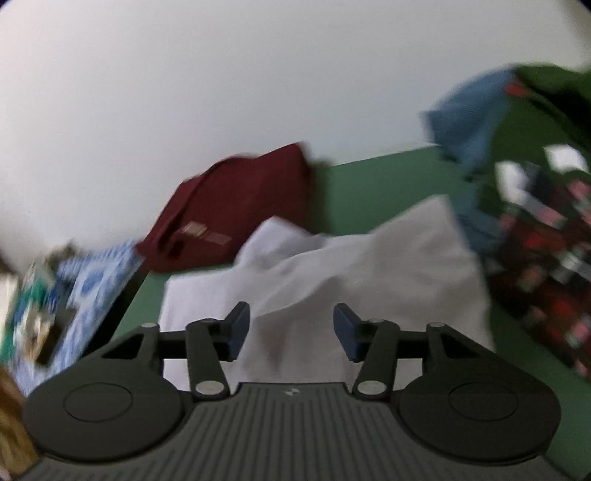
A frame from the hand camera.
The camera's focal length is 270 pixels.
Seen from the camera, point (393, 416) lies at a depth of 0.047 m.
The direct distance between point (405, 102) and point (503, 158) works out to 0.221 m.
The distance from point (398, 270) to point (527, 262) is 0.108 m.
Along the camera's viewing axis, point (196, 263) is 0.333 m out.
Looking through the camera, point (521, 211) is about 0.160 m away.
